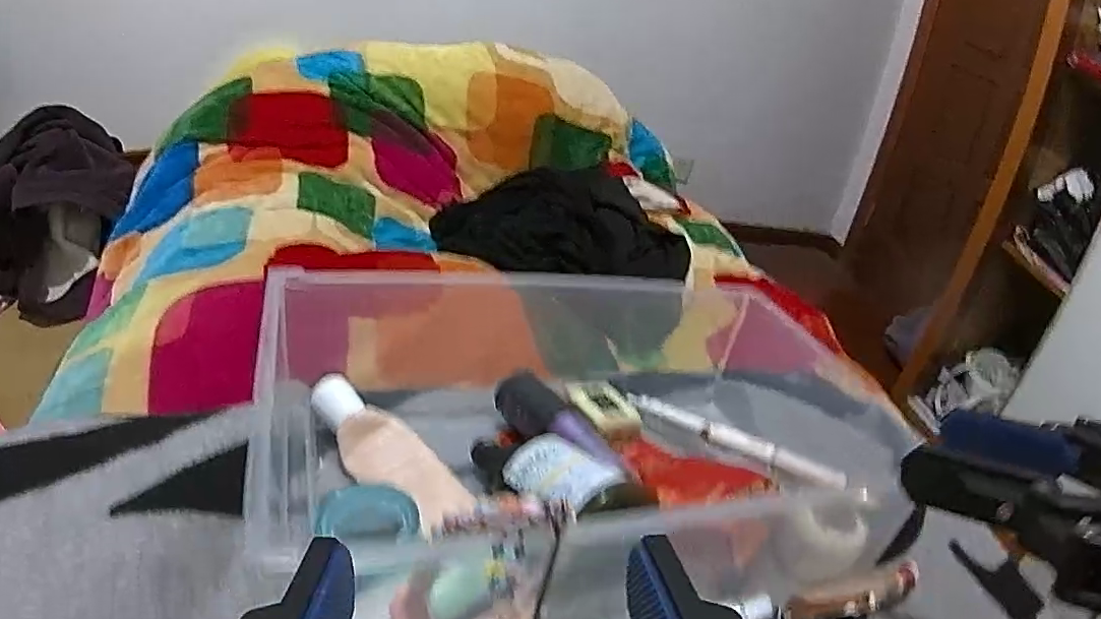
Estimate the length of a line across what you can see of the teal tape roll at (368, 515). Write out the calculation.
Real span ≈ 3.8 cm
Edge pixels: (315, 516), (418, 509)
Span in pixels = √((418 − 315)² + (516 − 509)²) = 103 px
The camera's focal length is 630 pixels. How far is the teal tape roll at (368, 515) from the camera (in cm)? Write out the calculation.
Depth = focal length × real span / span in pixels = 630 × 3.8 / 103 = 23.2 cm
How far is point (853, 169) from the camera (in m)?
2.143
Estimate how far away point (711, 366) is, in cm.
35.3
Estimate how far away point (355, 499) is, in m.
0.224
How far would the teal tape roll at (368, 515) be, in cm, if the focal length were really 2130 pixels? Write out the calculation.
Depth = focal length × real span / span in pixels = 2130 × 3.8 / 103 = 78.6 cm
